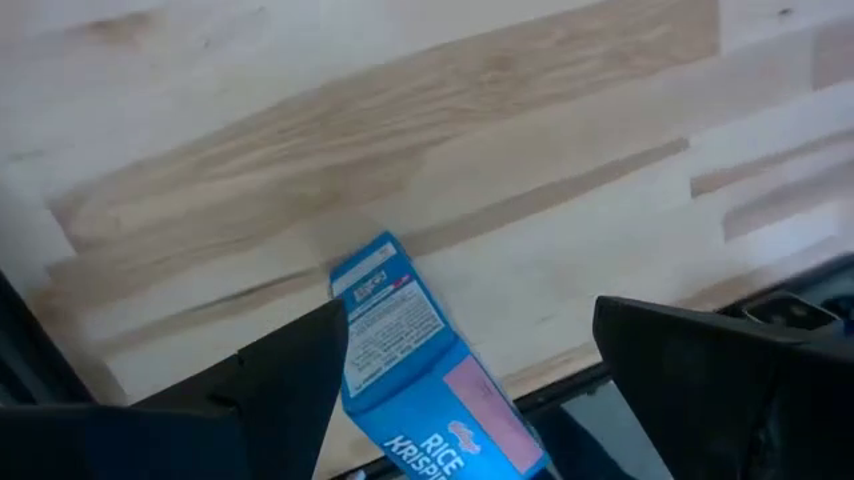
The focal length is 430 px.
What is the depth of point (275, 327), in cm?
24.5
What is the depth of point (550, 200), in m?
0.27
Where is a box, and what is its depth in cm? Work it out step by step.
Location: (426, 380)
Edges: (356, 426), (468, 347)
Size in pixels = √((468 - 356)² + (426 - 347)²) = 137 px
Physical size ≈ 4.3 cm
Distance = focal length · physical size / size in pixels = 430 · 4.3 / 137 = 13.5 cm
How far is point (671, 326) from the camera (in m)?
0.08
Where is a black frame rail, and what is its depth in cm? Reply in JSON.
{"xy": [561, 399], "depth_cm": 33.3}
